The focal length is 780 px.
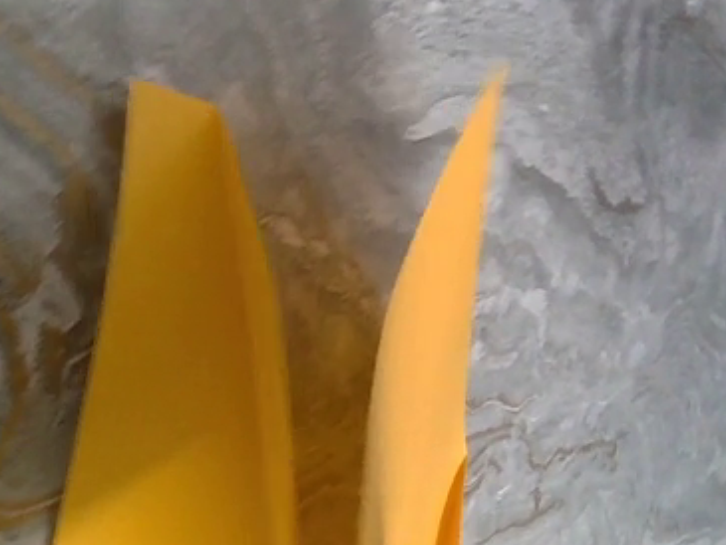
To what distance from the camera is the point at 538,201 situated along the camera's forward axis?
18.9 cm

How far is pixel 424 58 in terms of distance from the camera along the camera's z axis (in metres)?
0.147

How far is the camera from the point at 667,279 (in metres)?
0.268

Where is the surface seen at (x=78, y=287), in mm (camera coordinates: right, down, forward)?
(-36, 2, 99)

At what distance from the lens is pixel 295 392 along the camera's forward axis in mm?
133

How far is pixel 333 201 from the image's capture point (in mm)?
133

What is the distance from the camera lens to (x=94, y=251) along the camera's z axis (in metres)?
0.100

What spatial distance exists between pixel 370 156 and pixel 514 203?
5.3 centimetres

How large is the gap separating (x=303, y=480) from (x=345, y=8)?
0.081 metres

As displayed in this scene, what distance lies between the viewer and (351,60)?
13.2 centimetres

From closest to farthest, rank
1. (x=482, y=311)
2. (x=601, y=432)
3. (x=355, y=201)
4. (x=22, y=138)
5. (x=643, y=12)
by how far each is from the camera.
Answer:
(x=22, y=138), (x=355, y=201), (x=482, y=311), (x=643, y=12), (x=601, y=432)

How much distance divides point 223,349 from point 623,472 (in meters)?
0.194

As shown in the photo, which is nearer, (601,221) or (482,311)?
(482,311)

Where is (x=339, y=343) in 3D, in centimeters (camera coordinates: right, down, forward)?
(-0.4, 1.3, 14.0)

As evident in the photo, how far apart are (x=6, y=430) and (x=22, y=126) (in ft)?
0.121

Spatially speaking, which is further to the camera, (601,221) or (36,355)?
(601,221)

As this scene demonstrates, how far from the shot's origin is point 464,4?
0.153 metres

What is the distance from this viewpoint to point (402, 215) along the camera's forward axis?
0.149 m

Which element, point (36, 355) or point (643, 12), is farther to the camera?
point (643, 12)

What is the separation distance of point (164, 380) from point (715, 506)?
1.122 feet

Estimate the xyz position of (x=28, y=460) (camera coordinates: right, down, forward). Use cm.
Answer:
(-4.3, 2.4, 9.6)

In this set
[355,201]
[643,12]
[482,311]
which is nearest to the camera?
[355,201]
